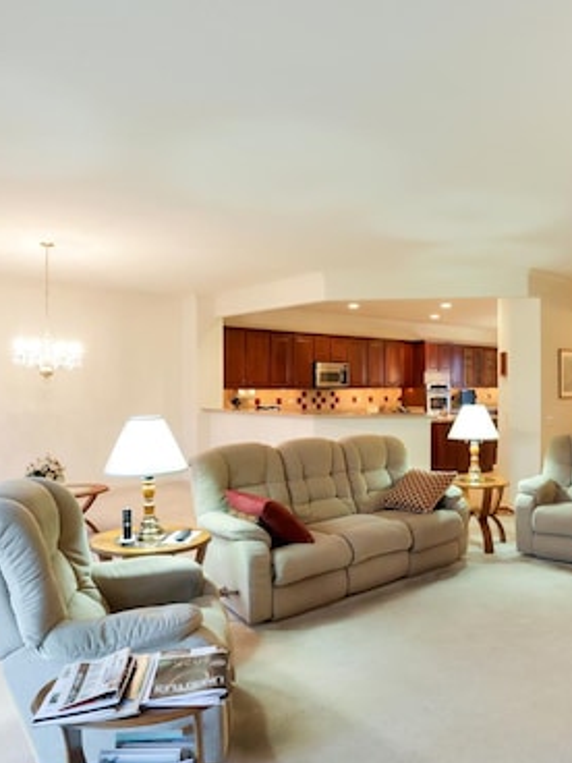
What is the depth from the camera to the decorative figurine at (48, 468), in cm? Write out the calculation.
Edges: (27, 467), (65, 473)
Actual span parallel to the image plane ≈ 31.6 cm
Span in the image = sqrt((65 - 27)^2 + (473 - 467)^2) = 38 px
Focal length ≈ 630 px
Depth = focal length * actual span / span in the image = 630 * 31.6 / 38 = 523.9 cm
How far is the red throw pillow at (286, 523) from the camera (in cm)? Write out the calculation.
Edges: (266, 501), (301, 544)
Actual span parallel to the image plane ≈ 32.8 cm
Span in the image = sqrt((301 - 266)^2 + (544 - 501)^2) = 55 px
Depth = focal length * actual span / span in the image = 630 * 32.8 / 55 = 375.7 cm
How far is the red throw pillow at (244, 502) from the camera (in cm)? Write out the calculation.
Edges: (224, 496), (266, 507)
Actual span parallel to the image plane ≈ 26.2 cm
Span in the image = sqrt((266 - 224)^2 + (507 - 496)^2) = 43 px
Depth = focal length * actual span / span in the image = 630 * 26.2 / 43 = 383.9 cm
